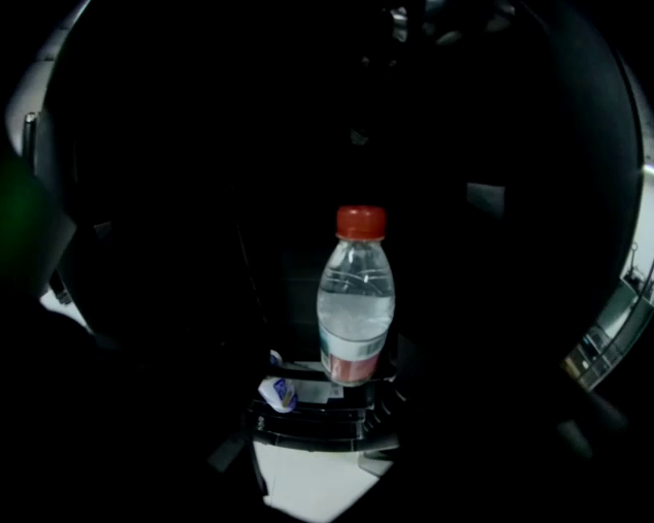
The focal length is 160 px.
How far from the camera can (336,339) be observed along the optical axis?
11.1cm

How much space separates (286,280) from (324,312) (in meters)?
0.269

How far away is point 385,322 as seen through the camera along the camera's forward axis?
11.0 cm

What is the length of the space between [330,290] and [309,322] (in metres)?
0.348

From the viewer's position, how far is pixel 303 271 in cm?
35.8

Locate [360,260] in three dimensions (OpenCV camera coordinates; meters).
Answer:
(0.022, -0.001, 0.101)

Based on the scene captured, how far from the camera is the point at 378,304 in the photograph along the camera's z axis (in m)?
0.106

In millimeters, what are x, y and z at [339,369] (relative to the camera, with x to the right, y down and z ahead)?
(11, 97, 123)

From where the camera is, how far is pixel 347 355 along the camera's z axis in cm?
11.3

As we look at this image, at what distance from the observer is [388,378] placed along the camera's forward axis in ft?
0.484

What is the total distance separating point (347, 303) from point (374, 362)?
75mm

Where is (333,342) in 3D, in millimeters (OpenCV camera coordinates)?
(5, 64, 114)

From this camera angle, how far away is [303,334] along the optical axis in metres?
0.454

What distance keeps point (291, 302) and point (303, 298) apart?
38 mm

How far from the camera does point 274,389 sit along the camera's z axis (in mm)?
164

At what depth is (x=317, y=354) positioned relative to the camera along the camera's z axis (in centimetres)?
49.5
